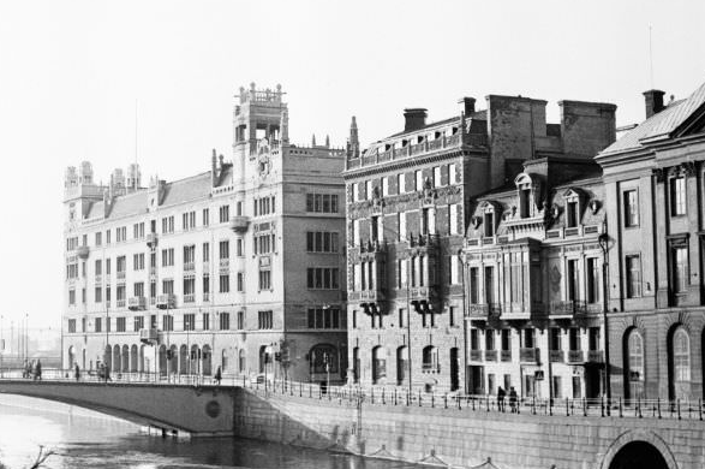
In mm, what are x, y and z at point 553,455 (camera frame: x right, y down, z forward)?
(10705, 11761, 75557)

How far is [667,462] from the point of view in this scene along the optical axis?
224 ft

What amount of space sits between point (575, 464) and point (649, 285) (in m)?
12.1

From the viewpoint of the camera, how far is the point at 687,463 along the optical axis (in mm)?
66966

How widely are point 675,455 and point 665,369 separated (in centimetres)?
1005

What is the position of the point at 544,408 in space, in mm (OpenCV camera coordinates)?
(10811, 9761, 79582)

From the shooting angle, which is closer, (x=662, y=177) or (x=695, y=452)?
(x=695, y=452)

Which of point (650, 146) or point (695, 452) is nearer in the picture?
point (695, 452)

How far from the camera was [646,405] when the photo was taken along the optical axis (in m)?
77.2

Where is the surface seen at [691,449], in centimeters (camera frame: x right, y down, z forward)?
(1599, 1012, 6689)

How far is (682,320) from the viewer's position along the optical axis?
251ft

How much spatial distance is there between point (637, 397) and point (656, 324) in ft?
14.4

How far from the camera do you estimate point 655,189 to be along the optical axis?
3129 inches

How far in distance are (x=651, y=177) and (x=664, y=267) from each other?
532cm

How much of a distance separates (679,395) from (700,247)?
8087 mm

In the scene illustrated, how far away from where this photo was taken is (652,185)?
262 ft

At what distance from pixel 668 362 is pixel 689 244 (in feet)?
21.5

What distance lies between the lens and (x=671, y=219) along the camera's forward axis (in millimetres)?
78130

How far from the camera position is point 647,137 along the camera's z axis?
3109 inches

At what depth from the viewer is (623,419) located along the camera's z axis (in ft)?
235
